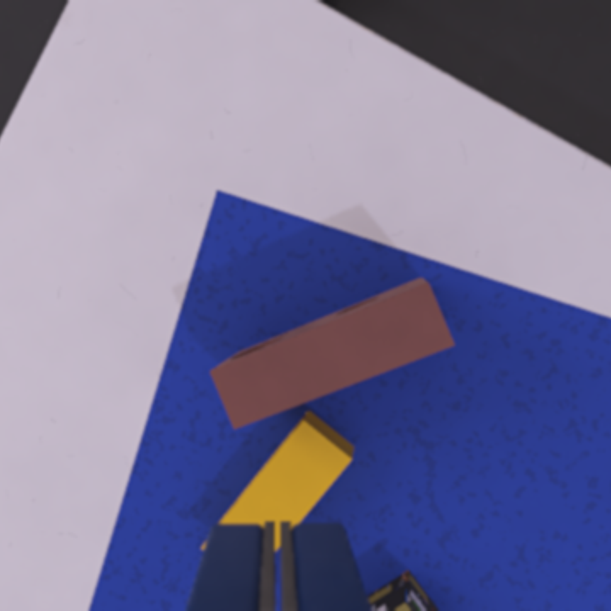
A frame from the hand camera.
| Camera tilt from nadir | 9 degrees |
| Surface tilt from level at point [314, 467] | 0 degrees |
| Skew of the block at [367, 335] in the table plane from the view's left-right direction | 23 degrees |
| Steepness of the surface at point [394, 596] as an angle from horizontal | 90 degrees |
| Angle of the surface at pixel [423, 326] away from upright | 90 degrees |
